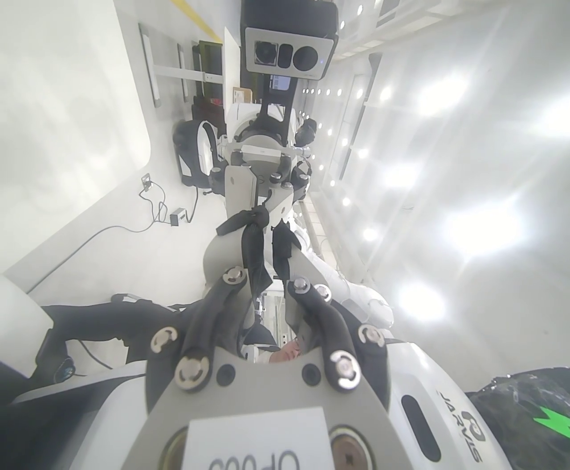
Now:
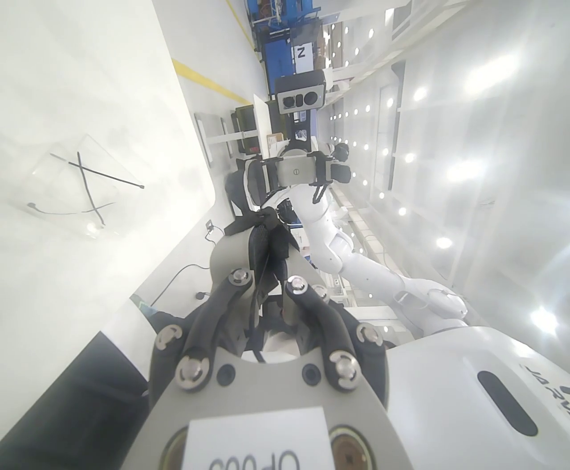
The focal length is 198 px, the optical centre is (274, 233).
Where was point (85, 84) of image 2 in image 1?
out of view
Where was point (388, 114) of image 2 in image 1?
[355, 105]
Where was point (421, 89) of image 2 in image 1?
[387, 89]
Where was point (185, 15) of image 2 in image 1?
out of view
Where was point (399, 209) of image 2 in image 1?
[343, 199]
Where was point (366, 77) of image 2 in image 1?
[344, 57]
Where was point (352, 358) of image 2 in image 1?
on the gripper
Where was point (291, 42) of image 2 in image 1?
out of view
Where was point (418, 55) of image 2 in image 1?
[393, 53]
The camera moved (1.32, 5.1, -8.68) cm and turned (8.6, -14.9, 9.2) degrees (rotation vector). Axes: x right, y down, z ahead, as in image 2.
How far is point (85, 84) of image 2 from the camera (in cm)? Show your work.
Match in image 1: out of view, so can't triangulate
Depth by eye ≈ 27.3 cm
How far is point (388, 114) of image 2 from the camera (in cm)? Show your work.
Match in image 1: (355, 105)
Lens distortion: small
With the camera's turn undone = (355, 105) rotated by (-8.6, 14.9, -9.2) degrees = (391, 115)
Disparity in x = 391 − 388 = 3 px, too small to triangulate
Depth by eye ≈ 514.4 cm
